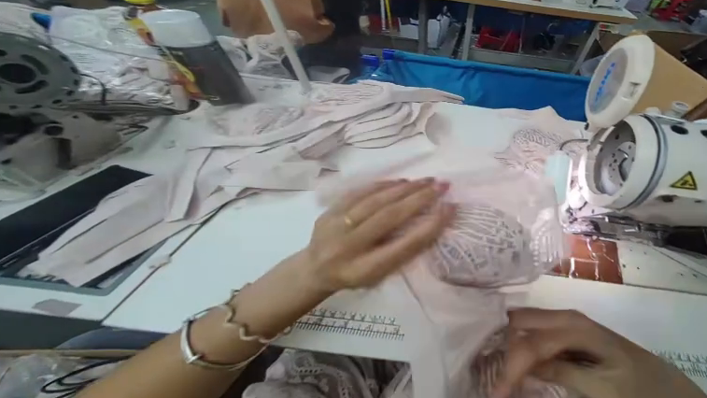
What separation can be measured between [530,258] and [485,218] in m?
0.06

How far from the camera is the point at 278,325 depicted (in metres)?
0.29

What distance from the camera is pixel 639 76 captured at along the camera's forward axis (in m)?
0.15

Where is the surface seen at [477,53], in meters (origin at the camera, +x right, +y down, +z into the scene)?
(0.795, -1.365, 1.773)

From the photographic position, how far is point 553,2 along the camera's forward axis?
3.315ft

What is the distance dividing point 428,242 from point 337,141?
364 mm

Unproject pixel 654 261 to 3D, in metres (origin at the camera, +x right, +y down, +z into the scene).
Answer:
(0.383, 0.125, 0.305)

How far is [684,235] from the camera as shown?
30.3cm

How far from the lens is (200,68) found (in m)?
0.52

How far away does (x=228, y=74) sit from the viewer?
54.6 cm

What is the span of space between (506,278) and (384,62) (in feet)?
2.55

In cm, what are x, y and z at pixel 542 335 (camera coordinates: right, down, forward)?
(12.0, 12.1, 18.7)

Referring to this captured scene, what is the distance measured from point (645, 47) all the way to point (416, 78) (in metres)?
0.69

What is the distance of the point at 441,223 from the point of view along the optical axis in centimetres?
19.8

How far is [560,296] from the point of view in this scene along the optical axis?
31.8 centimetres

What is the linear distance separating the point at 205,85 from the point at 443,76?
52.4cm

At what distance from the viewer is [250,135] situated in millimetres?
480
